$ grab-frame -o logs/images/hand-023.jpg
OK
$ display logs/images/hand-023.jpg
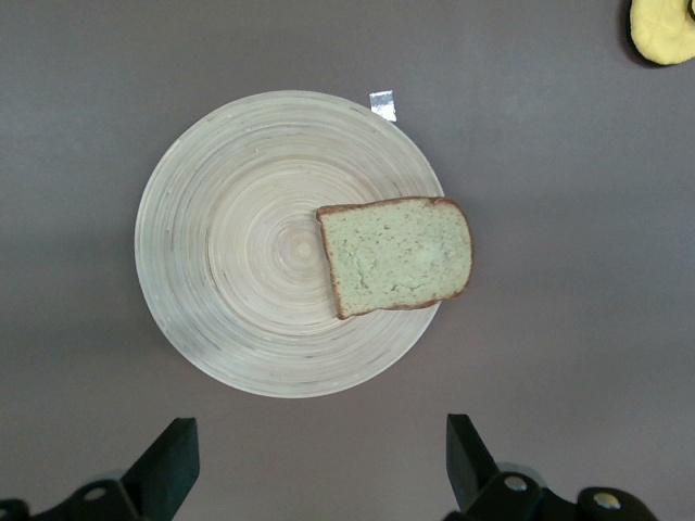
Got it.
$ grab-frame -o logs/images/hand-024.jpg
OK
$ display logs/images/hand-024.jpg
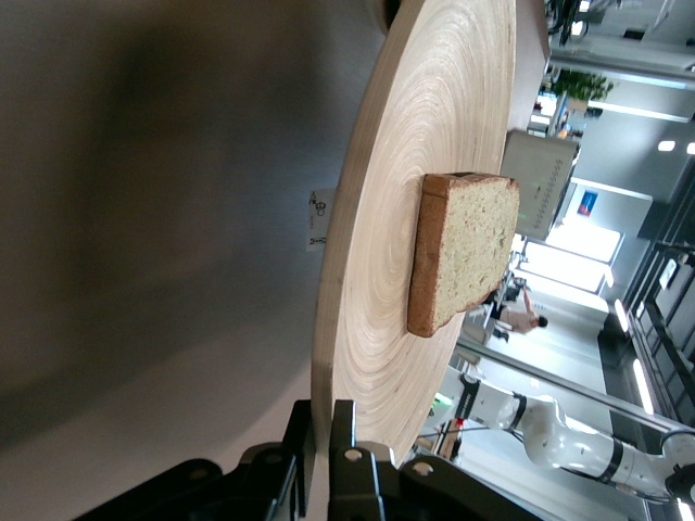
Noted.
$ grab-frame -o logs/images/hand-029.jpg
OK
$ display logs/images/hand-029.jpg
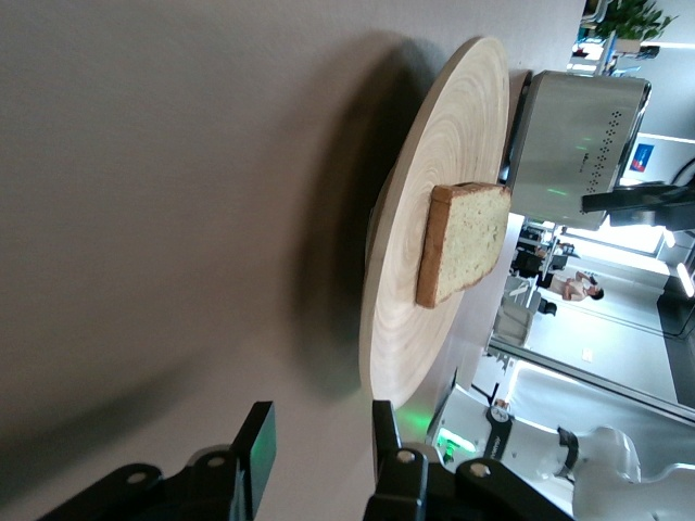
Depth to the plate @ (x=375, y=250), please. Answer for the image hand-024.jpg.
Looks like 0.199 metres.
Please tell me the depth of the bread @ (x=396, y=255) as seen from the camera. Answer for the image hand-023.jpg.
0.410 metres or so.
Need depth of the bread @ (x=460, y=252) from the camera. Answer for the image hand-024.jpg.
I'd say 0.269 metres.
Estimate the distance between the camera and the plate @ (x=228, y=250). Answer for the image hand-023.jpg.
Around 0.421 metres.
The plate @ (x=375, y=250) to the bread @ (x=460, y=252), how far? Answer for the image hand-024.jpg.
About 0.091 metres, straight-line.
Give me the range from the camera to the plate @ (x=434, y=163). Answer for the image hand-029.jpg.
Estimated at 0.287 metres.
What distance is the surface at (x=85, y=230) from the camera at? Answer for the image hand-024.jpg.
The camera is 0.141 metres from the surface at (x=85, y=230).
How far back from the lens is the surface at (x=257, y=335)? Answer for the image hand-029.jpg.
0.209 metres from the camera.
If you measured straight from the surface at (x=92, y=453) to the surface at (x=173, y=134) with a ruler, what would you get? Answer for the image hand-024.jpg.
About 0.136 metres.
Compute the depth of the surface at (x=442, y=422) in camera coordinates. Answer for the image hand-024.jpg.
The depth is 1.198 metres.
